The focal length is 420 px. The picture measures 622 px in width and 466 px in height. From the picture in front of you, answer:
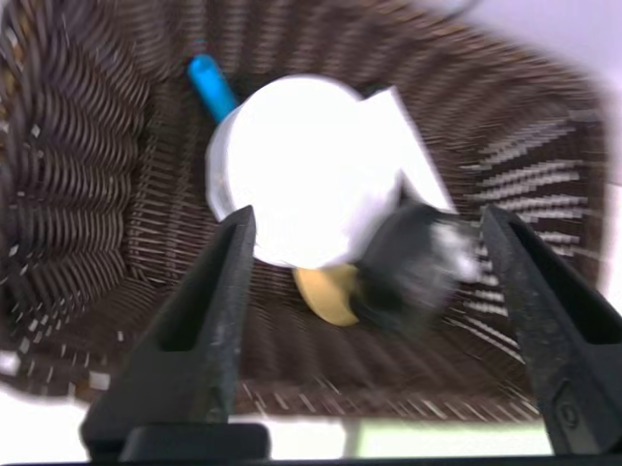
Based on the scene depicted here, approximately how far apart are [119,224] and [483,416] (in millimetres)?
229

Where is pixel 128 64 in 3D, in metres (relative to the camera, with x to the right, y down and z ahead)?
(-0.103, -0.096, 0.242)

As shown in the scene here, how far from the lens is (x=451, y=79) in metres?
0.248

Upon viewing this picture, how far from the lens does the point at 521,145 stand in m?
0.277

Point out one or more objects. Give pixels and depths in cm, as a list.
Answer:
- yellow disc (325, 297): 26.3 cm
- jar (416, 265): 23.8 cm
- basket (53, 195): 19.6 cm
- white plate (306, 168): 25.0 cm

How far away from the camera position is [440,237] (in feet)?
0.791

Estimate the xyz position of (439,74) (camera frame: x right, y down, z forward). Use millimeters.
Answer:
(78, -96, 246)

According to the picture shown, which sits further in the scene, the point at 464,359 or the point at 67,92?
the point at 464,359

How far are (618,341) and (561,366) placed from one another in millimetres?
12

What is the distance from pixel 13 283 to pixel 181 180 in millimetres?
121

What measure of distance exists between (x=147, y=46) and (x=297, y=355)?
0.192 metres

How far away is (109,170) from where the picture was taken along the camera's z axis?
242 millimetres

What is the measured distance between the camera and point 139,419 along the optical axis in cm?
6.8

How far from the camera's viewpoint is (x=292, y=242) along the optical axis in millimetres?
241

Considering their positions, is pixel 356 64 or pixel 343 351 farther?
pixel 356 64

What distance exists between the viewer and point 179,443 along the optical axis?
0.208 ft

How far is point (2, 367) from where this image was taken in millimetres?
161

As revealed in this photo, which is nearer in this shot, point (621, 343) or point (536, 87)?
point (621, 343)
